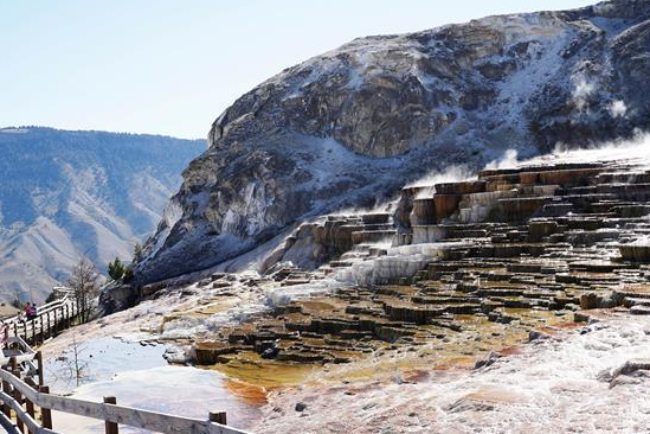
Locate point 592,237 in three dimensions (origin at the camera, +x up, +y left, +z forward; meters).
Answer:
(-0.59, -7.32, 21.43)

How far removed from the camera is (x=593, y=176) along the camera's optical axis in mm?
30112

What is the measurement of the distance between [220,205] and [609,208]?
93.2 feet

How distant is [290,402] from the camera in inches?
486

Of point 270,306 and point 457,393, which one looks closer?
point 457,393

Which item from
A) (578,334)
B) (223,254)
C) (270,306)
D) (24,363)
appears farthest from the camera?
(223,254)

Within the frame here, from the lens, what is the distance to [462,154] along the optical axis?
4886 cm

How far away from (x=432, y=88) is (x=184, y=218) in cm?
1957

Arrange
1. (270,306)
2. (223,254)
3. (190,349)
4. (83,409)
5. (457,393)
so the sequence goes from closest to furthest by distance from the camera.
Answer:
(83,409), (457,393), (190,349), (270,306), (223,254)

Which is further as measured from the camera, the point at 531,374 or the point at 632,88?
the point at 632,88

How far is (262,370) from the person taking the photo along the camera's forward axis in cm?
1672

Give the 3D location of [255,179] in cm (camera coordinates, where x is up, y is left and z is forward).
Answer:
(234, 442, 4782)

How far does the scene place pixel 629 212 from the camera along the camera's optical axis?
23.1m

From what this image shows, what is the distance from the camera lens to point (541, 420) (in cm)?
806

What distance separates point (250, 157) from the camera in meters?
49.8

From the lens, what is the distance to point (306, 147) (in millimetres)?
51000

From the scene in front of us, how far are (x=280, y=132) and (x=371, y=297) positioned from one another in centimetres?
3277

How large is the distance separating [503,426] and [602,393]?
4.60 feet

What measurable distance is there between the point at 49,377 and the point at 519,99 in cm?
4363

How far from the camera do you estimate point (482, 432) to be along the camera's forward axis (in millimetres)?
8019

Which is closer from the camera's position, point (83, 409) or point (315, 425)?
point (83, 409)

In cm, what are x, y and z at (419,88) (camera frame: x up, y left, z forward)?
(880, -646, 5359)

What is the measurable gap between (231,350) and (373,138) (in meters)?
34.0
